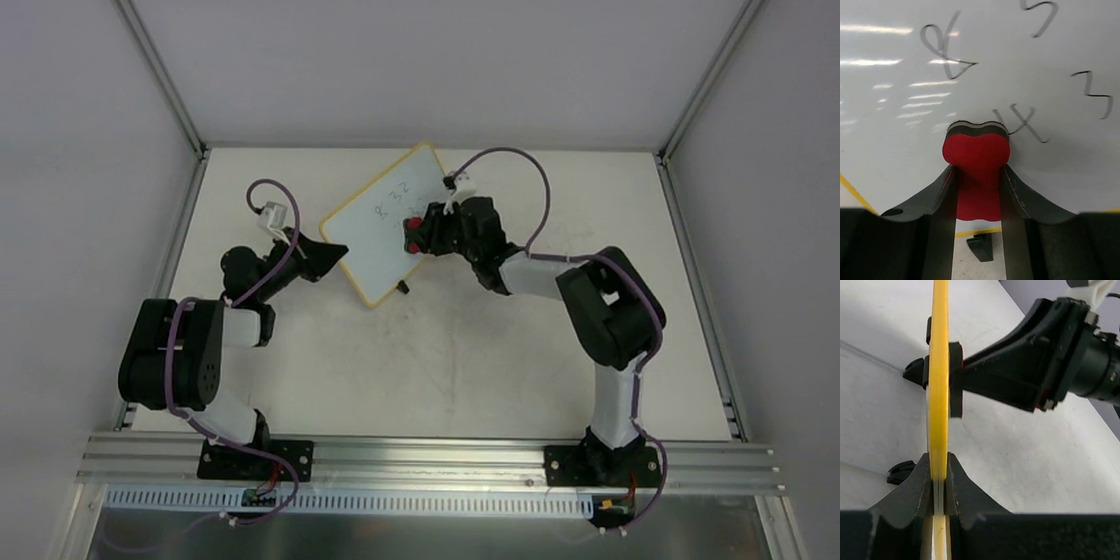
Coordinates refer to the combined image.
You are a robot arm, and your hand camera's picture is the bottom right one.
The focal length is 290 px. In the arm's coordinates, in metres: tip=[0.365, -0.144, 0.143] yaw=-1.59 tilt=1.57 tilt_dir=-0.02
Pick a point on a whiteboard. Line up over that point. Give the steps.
Whiteboard: at (939, 355)
Going straight down, the gripper lands at: (850, 533)
Error right in the picture ~ -0.038 m (measured in the arm's xy plane; from this camera angle, the point appears right of the landing spot)
Error up in the picture ~ -0.006 m (measured in the arm's xy plane; from this camera angle, the point appears above the landing spot)
Picture right, in the arm's axes = (cos(yaw), sin(yaw)) = (cos(-1.59), sin(-1.59)) = (-0.019, -1.000)
Picture up, in the arm's axes = (-sin(yaw), cos(yaw)) = (1.000, -0.019)
Move = error right * picture right + error up * picture up = -0.038 * (-0.019, -1.000) + (-0.006) * (1.000, -0.019) = (-0.005, 0.038) m
Goal = tip + move = (0.365, -0.144) + (-0.005, 0.038) = (0.360, -0.106) m
Distance to move = sqrt((-0.005)**2 + 0.038**2) = 0.038 m
Lined up before moving (within 0.02 m)? 0.038 >= 0.02, so no
